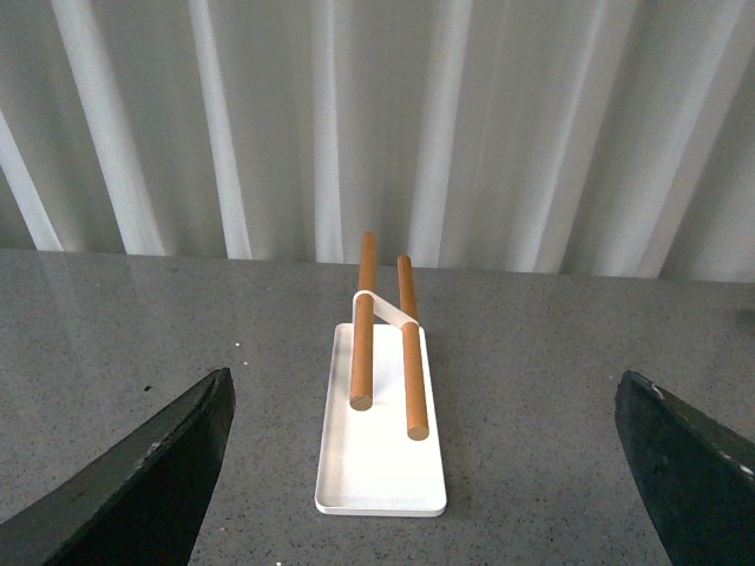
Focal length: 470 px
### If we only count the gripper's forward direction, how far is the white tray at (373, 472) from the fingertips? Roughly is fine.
19 cm.

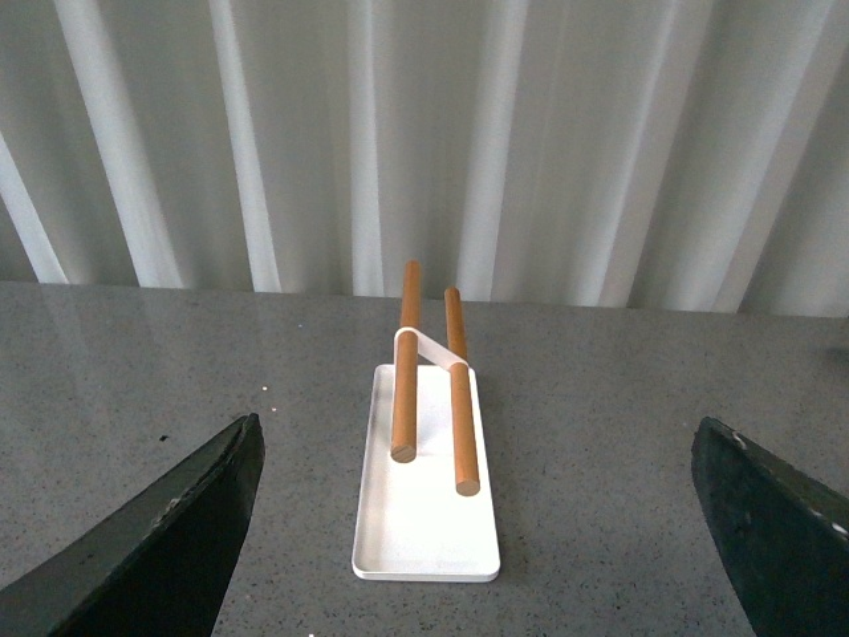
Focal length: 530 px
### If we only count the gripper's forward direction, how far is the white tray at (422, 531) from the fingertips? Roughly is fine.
19 cm.

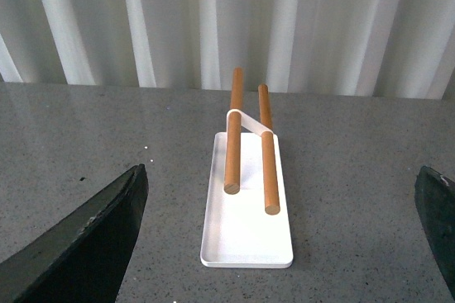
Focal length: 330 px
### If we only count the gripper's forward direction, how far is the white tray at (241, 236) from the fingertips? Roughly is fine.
19 cm.

